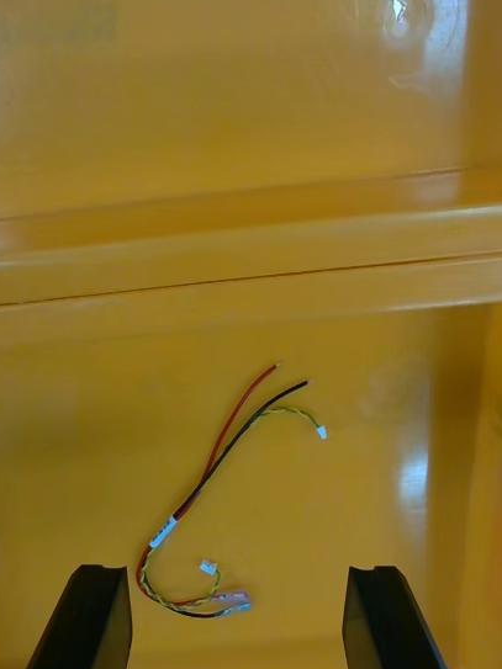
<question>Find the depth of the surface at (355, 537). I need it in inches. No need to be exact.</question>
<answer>10</answer>
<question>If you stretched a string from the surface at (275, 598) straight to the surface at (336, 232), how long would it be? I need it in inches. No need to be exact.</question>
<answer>9</answer>
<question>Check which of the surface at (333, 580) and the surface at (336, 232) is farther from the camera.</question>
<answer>surface at (333, 580)</answer>
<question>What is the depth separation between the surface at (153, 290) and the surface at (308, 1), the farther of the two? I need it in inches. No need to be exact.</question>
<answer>1</answer>
